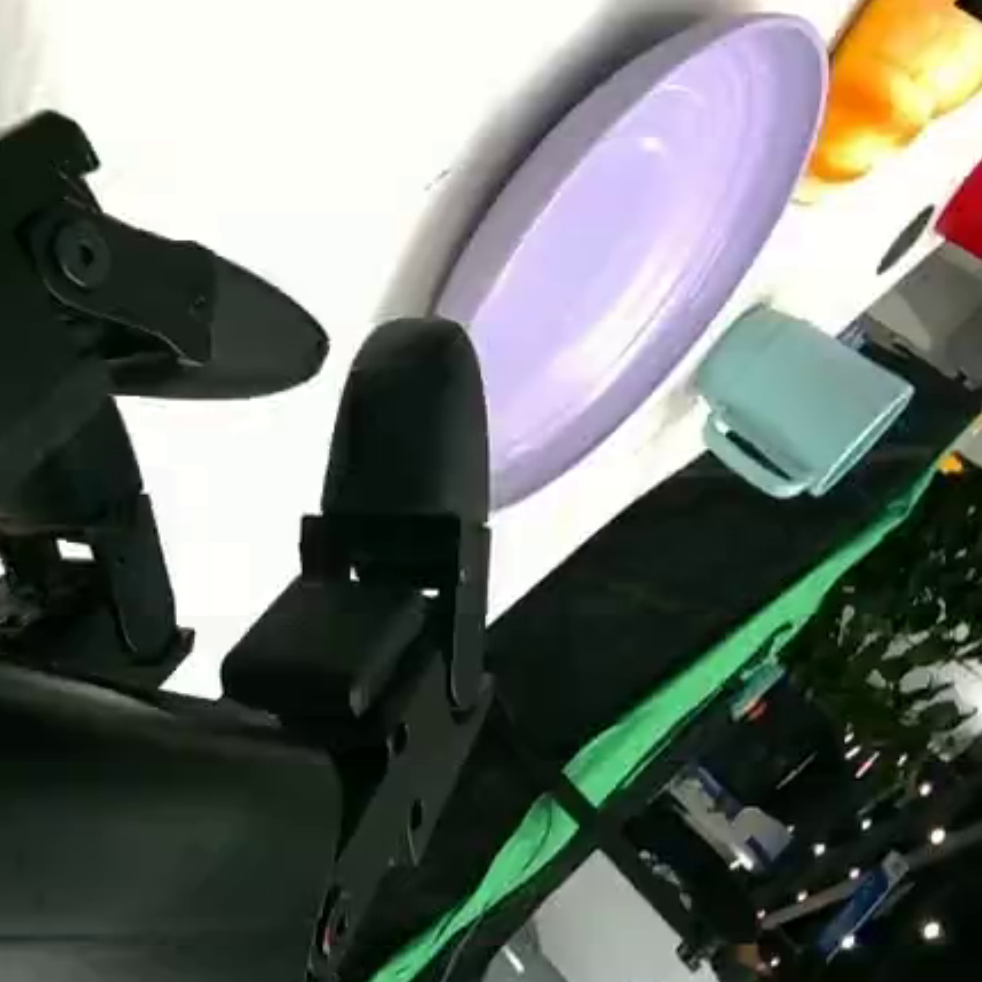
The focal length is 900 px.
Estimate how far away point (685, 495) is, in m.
1.05
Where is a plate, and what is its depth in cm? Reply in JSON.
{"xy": [635, 248], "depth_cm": 34.6}
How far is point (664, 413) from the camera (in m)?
0.54
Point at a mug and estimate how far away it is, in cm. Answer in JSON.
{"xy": [806, 404], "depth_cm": 48.5}
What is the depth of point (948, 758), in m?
4.08
